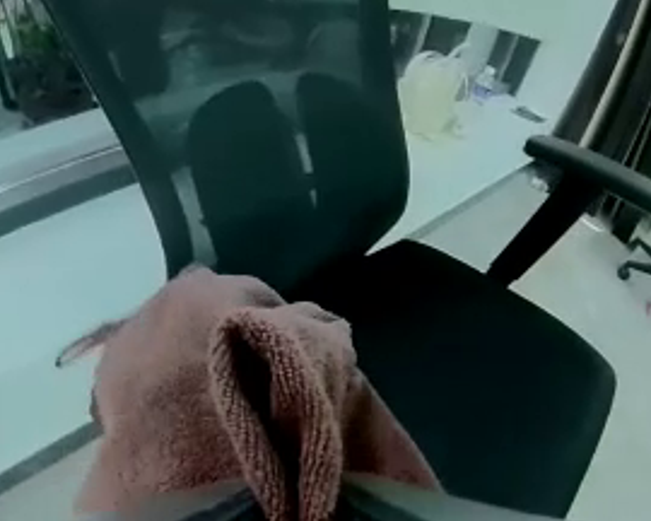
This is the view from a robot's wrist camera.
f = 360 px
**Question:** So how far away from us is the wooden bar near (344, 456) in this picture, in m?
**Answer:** Not in the image.

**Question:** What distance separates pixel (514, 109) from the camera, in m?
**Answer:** 1.690

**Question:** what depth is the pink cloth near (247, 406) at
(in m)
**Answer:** 0.088

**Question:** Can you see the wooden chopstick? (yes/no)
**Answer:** No.

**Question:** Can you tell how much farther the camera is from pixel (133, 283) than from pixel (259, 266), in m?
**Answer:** 0.100

